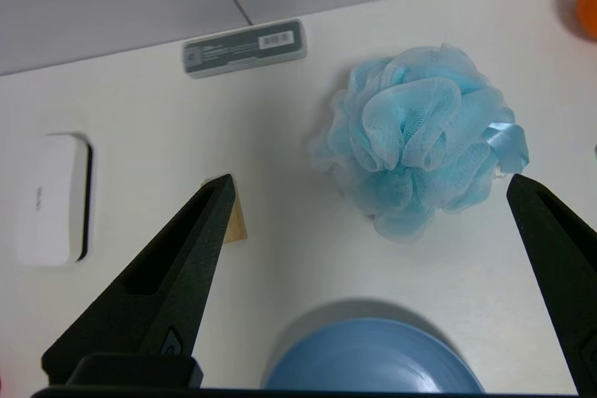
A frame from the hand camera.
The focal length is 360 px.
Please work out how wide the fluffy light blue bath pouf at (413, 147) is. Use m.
0.128
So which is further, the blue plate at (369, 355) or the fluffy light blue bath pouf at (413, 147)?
blue plate
